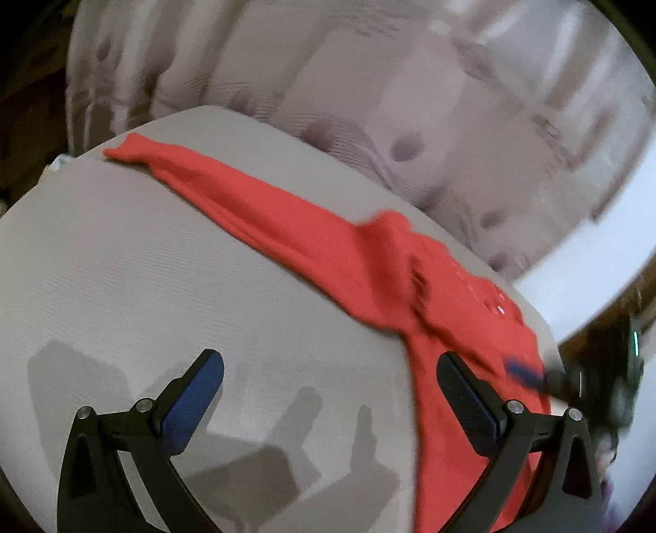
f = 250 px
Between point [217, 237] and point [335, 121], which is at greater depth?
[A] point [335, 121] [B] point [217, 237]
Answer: A
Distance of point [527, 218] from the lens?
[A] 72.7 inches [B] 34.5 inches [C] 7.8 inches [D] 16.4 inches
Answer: D
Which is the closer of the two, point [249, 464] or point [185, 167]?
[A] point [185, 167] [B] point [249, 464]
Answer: B
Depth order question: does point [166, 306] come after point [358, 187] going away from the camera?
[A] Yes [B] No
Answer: B
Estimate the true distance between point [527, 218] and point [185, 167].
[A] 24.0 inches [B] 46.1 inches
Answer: A
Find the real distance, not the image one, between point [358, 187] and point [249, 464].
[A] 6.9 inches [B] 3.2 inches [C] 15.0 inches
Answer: C
